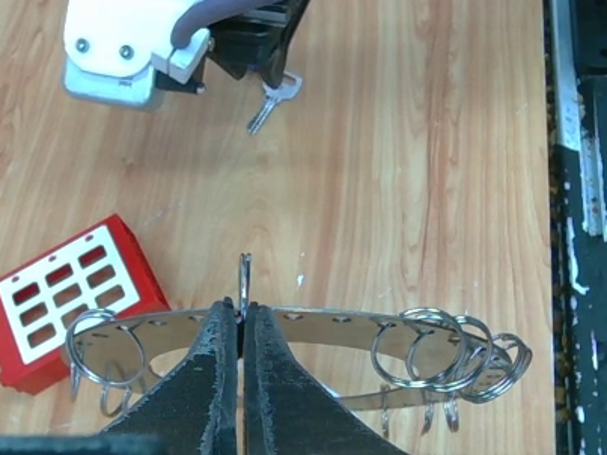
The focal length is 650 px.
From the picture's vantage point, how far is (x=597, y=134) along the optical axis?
0.401 metres

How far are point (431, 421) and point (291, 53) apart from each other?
0.257 metres

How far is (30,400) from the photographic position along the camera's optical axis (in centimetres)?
36.9

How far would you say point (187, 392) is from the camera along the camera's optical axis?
93mm

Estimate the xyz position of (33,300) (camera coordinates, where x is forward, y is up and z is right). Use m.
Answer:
(0.358, -0.042, -0.154)

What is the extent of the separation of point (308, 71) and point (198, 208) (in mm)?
121

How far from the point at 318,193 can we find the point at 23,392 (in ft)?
0.701

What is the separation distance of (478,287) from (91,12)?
9.62 inches

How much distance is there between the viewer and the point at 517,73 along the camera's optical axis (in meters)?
0.423

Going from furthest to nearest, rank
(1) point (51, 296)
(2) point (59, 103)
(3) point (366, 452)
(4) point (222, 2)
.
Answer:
(2) point (59, 103) → (1) point (51, 296) → (4) point (222, 2) → (3) point (366, 452)

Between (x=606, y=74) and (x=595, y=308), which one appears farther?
(x=606, y=74)

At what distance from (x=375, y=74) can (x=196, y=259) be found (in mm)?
170

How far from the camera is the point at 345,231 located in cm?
39.1

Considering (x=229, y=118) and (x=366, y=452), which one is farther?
(x=229, y=118)

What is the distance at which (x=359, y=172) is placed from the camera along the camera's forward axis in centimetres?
40.7

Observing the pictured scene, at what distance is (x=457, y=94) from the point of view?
0.422 m

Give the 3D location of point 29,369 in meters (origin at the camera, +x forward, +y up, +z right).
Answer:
(0.342, -0.078, -0.150)

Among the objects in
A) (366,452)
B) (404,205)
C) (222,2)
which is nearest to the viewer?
(366,452)

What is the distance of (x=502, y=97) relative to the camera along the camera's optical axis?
0.418 m

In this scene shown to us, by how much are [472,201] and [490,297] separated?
0.196ft

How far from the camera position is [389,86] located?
43.0 centimetres

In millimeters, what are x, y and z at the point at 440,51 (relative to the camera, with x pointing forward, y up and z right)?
(437, 115, 88)

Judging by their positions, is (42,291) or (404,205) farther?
(404,205)
